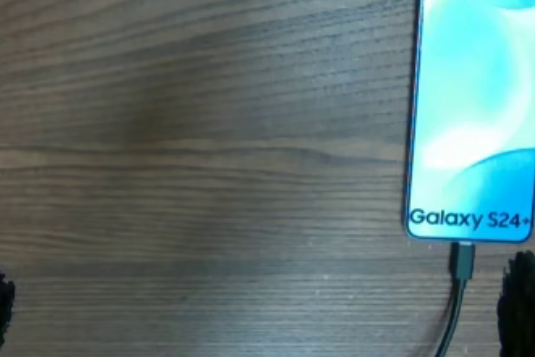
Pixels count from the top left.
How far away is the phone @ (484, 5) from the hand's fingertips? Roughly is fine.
25 centimeters

